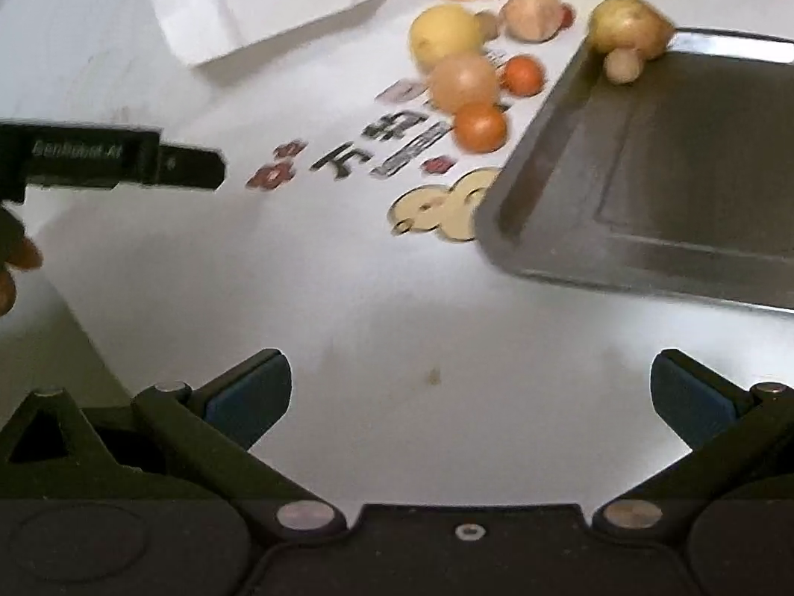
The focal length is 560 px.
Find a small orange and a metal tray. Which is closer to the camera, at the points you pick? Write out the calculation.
Small orange: pixel (478, 128), depth ~ 32.1 cm
Metal tray: pixel (723, 178), depth ~ 28.4 cm
Compare the depths: 28.4 < 32.1
Answer: metal tray
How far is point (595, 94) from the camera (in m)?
0.373
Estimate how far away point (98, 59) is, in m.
0.332
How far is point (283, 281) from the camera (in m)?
0.260
